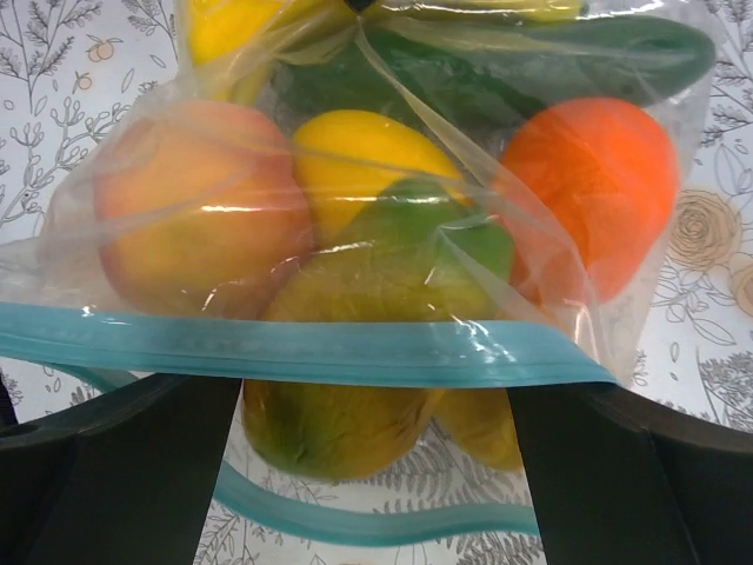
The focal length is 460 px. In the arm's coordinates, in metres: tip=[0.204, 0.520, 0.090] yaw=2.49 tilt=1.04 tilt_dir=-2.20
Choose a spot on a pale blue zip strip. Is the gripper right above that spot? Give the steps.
Pale blue zip strip: at (448, 353)
Where the gripper would land: (372, 347)
Error right in the picture ≈ 0.019 m
Error up in the picture ≈ -0.003 m
Picture right, in the arm's axes = (cos(yaw), sin(yaw)) = (cos(2.49), sin(2.49)) = (-0.795, 0.606)
Picture up, in the arm's axes = (-sin(yaw), cos(yaw)) = (-0.606, -0.795)
Move = error right × picture right + error up × picture up = 0.019 × (-0.795, 0.606) + (-0.003) × (-0.606, -0.795) = (-0.013, 0.014) m
New position = tip + move = (0.204, 0.520) + (-0.013, 0.014) = (0.191, 0.534) m
Distance to move = √((-0.013)² + 0.014²) = 0.019 m
Lined up (within 0.02 m)? 0.019 < 0.02, so yes
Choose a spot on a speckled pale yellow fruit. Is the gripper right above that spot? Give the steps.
Speckled pale yellow fruit: at (474, 414)
Where the gripper would land: (372, 347)
Error right in the picture ≈ 0.033 m
Error up in the picture ≈ -0.022 m
Picture right, in the arm's axes = (cos(yaw), sin(yaw)) = (cos(2.49), sin(2.49)) = (-0.795, 0.606)
Picture up, in the arm's axes = (-sin(yaw), cos(yaw)) = (-0.606, -0.795)
Move = error right × picture right + error up × picture up = 0.033 × (-0.795, 0.606) + (-0.022) × (-0.606, -0.795) = (-0.013, 0.037) m
New position = tip + move = (0.204, 0.520) + (-0.013, 0.037) = (0.191, 0.557) m
Distance to move = √((-0.013)² + 0.037²) = 0.039 m
Lined up (within 0.02 m)? 0.039 ≥ 0.02, so no
